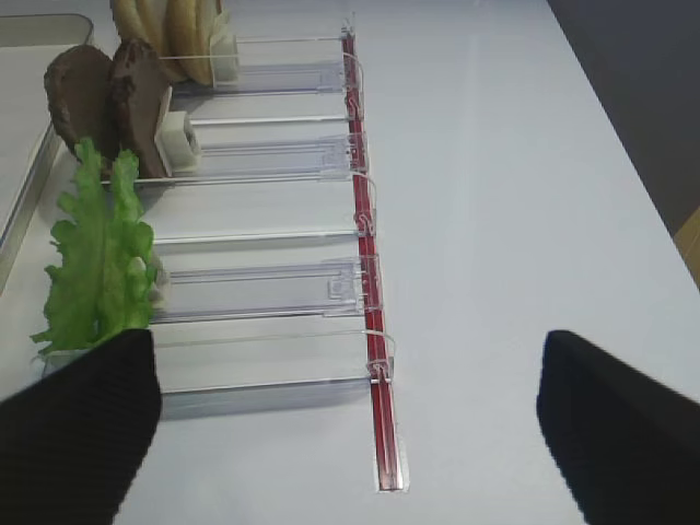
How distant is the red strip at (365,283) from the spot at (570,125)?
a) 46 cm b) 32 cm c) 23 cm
c
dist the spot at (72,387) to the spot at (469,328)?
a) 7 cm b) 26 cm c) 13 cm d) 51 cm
b
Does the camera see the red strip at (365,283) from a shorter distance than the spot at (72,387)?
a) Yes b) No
b
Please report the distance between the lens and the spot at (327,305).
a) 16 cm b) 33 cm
b
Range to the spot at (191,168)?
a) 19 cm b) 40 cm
b
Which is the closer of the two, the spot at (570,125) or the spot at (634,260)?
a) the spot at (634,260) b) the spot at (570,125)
a
